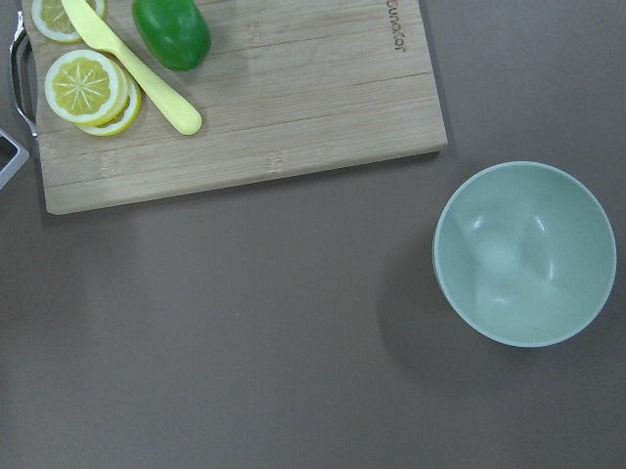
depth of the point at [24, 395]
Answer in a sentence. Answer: The point at [24, 395] sits 14.1 inches from the camera.
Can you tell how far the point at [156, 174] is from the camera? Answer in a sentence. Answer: Relative to the camera, the point at [156, 174] sits at a depth of 14.3 inches.
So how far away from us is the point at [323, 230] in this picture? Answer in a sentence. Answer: Relative to the camera, the point at [323, 230] sits at a depth of 15.0 inches.
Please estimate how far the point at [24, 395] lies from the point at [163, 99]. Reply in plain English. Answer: Straight-line distance, the point at [24, 395] to the point at [163, 99]: 10.2 inches.
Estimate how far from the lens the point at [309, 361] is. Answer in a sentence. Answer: Looking through the camera, the point at [309, 361] is about 14.5 inches away.
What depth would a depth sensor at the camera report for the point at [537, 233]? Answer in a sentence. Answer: In this image, the depth of the point at [537, 233] is roughly 14.8 inches.
